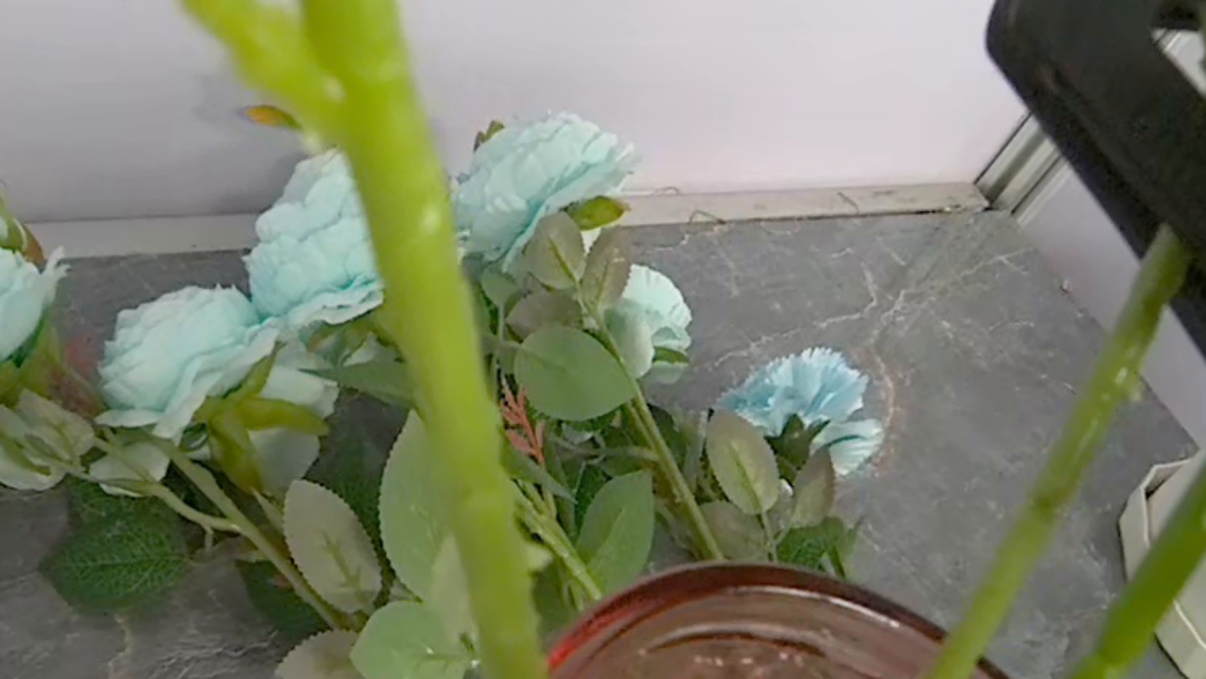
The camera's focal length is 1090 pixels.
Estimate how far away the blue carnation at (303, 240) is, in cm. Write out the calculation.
Physical size: about 5.0 cm
Edge pixels: (289, 184), (326, 324)
Apparent size = sqrt((326 - 289)^2 + (324 - 184)^2) = 145 px
Distance = focal length * physical size / apparent size = 1090 * 5.0 / 145 = 37.6 cm
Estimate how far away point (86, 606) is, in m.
0.331
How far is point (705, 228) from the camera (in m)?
0.577
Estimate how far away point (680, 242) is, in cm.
56.1
